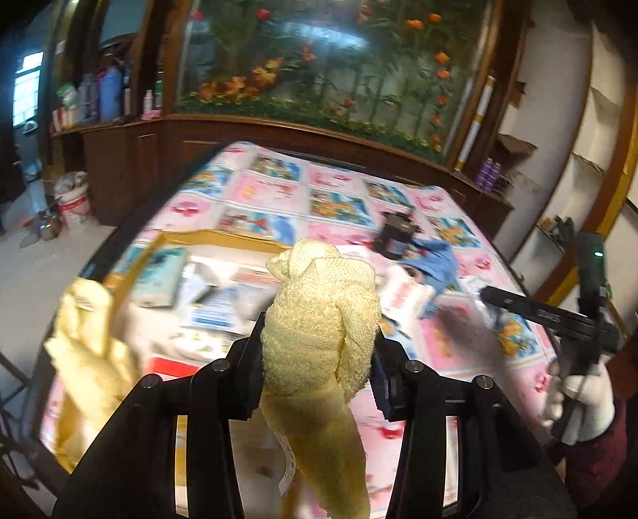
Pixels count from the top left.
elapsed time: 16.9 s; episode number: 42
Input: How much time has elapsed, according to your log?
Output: 16.9 s
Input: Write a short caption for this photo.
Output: A black gripper holds up a yellow textured glove or cloth in front of a table with a patterned cover.
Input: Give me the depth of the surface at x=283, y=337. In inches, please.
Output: about 3.5 inches
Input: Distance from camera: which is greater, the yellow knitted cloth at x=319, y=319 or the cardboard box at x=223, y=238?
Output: the cardboard box
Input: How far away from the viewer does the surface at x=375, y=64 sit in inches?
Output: about 39.9 inches
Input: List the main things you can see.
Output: In view are black gripper jaws, yellow textured glove-like items, an open box of packets, a patterned tablecloth, a blue cloth, a gloved hand with a second handheld device, shelves and a large panel with flowers.
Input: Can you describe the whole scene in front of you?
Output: My gripper is holding a yellow textured item, probably a work glove, over a table covered with a pink and blue patterned cloth. An open box of packets sits on the left of the table with a similar yellow item by it, while a gloved hand holds another black device on the right. Behind the table are dark wood panelling, a large panel showing flowers and plants, and some shelves.
